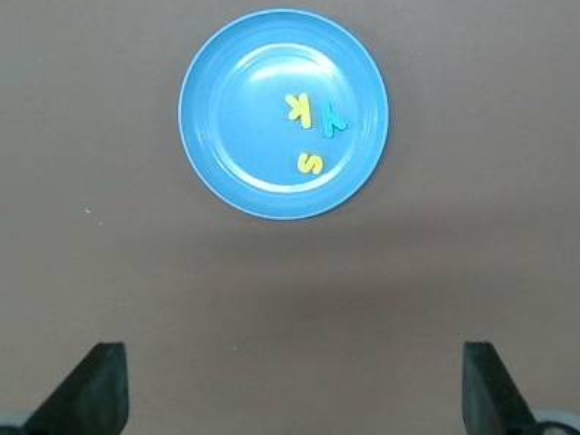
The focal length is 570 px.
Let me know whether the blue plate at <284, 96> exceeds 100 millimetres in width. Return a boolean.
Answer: true
